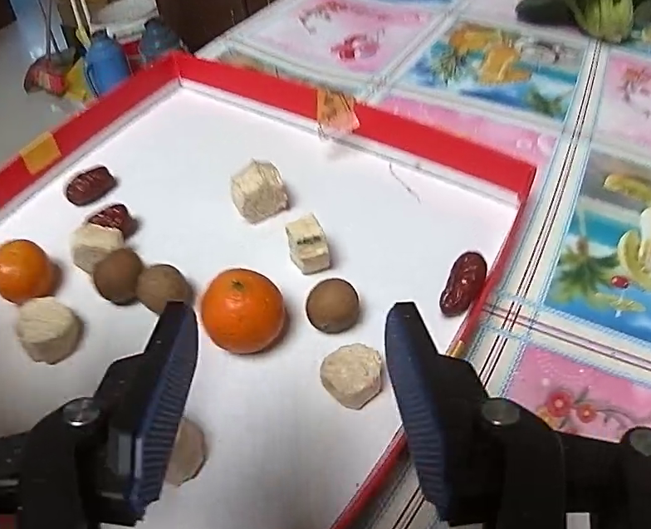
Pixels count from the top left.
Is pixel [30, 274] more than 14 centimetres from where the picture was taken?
yes

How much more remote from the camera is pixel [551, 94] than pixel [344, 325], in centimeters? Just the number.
11.4

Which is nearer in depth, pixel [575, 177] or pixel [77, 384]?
pixel [77, 384]

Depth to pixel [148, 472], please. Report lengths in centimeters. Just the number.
7.8

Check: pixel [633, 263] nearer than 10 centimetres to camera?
no

